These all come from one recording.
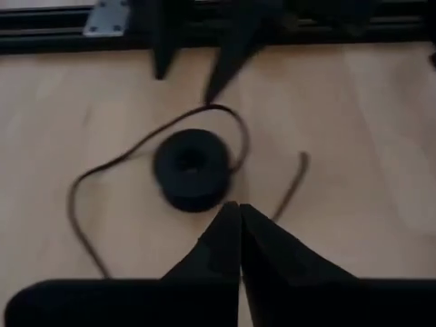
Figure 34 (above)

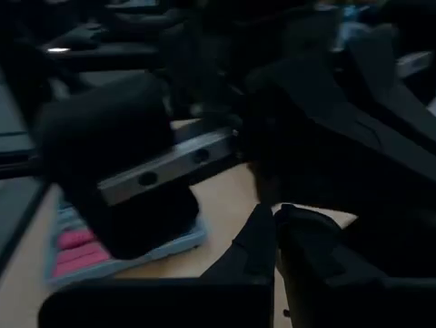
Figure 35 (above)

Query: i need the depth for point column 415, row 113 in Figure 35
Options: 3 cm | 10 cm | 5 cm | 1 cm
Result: 10 cm
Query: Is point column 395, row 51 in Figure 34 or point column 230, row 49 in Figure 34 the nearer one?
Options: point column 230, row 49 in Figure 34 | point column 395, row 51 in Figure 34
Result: point column 230, row 49 in Figure 34
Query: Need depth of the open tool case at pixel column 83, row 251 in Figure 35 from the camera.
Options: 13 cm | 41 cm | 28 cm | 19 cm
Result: 41 cm
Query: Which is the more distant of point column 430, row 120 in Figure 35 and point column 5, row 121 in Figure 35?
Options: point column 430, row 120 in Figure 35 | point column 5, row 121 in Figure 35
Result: point column 5, row 121 in Figure 35
